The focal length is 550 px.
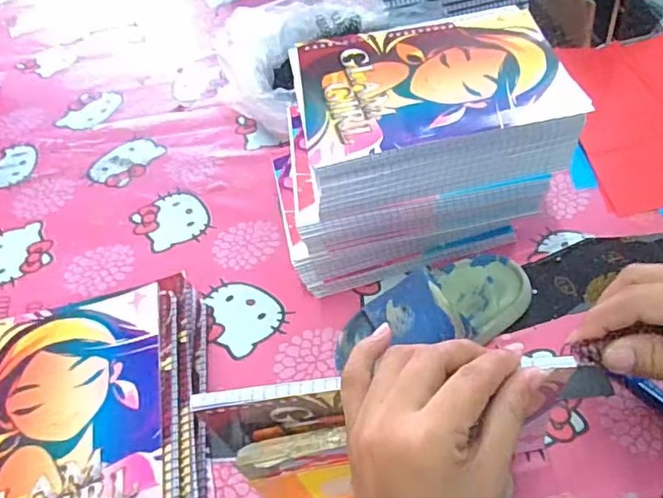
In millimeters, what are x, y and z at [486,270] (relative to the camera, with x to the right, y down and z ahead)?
(141, 19, 480)

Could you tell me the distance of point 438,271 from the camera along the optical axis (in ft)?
1.58

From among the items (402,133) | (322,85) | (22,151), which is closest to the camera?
(402,133)

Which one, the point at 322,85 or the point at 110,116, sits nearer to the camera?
the point at 322,85

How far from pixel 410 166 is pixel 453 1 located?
38.5cm

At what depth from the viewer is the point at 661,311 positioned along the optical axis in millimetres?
247

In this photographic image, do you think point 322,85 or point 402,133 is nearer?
point 402,133

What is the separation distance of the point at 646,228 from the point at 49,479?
0.52m

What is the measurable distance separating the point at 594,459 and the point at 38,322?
0.45 metres

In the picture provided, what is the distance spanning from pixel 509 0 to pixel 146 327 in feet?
1.91

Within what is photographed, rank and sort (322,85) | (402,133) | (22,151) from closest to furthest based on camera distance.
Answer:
1. (402,133)
2. (322,85)
3. (22,151)

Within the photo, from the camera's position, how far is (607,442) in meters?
0.38

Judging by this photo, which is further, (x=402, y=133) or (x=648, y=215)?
(x=648, y=215)

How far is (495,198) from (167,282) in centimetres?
28.9

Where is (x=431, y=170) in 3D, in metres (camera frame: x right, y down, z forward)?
(0.074, -0.057, 0.391)

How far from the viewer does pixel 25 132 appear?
78.3 cm

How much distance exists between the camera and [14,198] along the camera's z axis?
69.5cm

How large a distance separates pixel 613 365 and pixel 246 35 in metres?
0.53

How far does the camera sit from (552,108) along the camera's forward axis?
366 millimetres

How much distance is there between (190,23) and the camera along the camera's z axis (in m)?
0.90

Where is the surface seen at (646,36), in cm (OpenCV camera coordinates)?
(41.2, -27.7, 66.0)

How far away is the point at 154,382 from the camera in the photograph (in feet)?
1.43

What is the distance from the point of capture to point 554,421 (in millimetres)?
397
